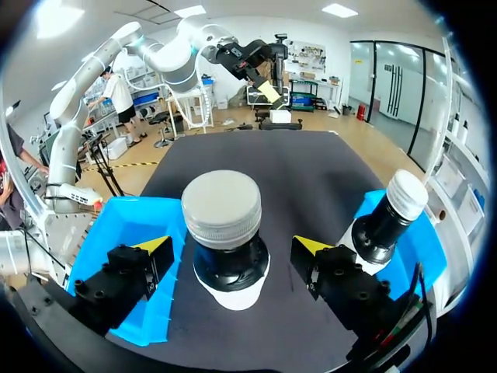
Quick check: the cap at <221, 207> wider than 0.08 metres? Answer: No
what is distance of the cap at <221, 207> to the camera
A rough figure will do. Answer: Around 7 centimetres.
